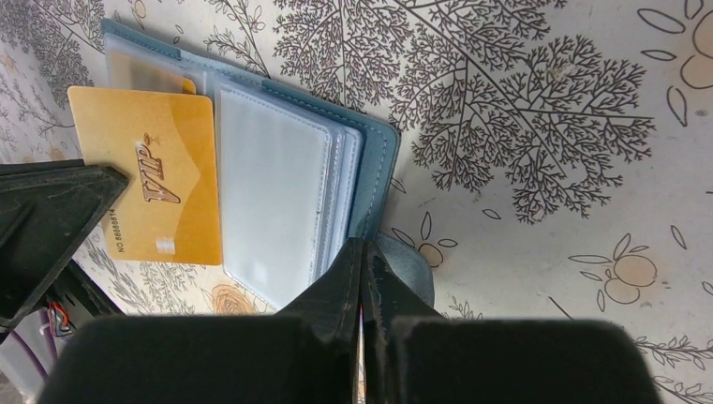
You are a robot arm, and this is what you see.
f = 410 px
How far away does the spot at pixel column 223, row 248 sit from the point where this was shot in m? Format: JSON -> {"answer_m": 0.197}
What's the z-distance of the spot at pixel column 274, row 130 from the camera in m? Format: JSON -> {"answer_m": 0.147}
From where this photo was taken, how far away is the spot at pixel column 241, row 160 in m? Format: JSON -> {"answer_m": 0.164}
Which of the two, the spot at pixel column 155, row 395 or the spot at pixel column 335, row 71, is further from the camera? Format: JSON -> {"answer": "spot at pixel column 335, row 71"}
